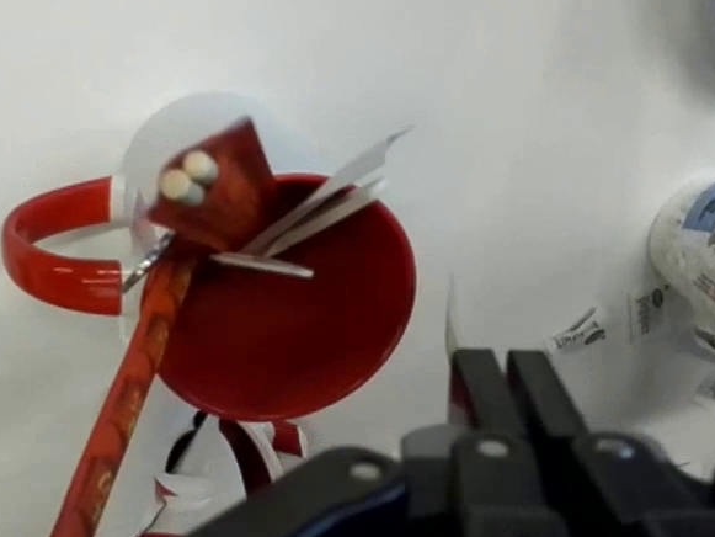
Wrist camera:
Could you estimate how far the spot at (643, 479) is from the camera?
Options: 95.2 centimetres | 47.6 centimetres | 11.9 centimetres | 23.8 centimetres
11.9 centimetres
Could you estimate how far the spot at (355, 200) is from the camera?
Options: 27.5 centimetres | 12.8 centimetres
27.5 centimetres
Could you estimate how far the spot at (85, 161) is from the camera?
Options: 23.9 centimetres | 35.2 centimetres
35.2 centimetres
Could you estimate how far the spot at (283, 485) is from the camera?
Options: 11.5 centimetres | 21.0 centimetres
11.5 centimetres
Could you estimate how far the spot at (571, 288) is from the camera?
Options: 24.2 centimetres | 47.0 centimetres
47.0 centimetres
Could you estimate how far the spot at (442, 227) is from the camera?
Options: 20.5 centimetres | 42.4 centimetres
42.4 centimetres
